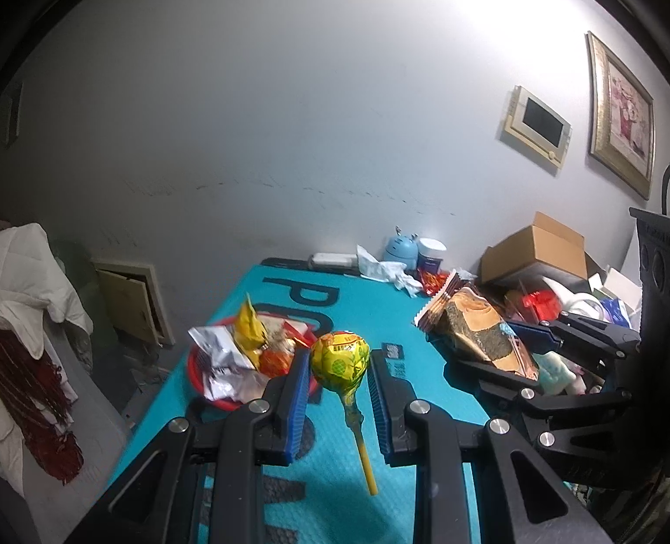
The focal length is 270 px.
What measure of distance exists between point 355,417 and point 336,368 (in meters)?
0.026

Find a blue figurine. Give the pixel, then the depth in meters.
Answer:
(401,250), 0.636 meters

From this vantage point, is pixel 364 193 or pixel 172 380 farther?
pixel 364 193

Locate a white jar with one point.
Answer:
[431,254]

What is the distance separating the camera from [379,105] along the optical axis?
547 millimetres

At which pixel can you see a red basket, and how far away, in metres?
[198, 381], 0.268 metres

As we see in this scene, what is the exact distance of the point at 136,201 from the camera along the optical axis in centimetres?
67.7

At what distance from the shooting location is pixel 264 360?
1.005 feet

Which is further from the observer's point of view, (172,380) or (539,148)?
(539,148)

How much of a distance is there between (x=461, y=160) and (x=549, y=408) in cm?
66.2

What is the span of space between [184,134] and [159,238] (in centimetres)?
34.5

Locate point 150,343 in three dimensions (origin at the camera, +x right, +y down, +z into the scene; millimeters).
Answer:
(-776, 288, 899)

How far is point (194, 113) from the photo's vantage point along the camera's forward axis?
56.2 cm

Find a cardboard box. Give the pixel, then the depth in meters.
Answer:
(538,254), 0.463 meters

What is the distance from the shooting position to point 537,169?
1.855 ft

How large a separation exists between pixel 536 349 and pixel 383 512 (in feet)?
0.751

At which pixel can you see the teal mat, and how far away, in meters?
[338,494], 0.214 meters

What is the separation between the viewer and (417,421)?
6.8 centimetres

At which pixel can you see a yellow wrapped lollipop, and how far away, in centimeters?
(340,362), 10.3 centimeters

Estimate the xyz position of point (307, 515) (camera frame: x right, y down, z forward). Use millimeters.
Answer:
(-29, 247, 187)

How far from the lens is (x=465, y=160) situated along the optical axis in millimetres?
588

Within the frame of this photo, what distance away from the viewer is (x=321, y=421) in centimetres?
30.2
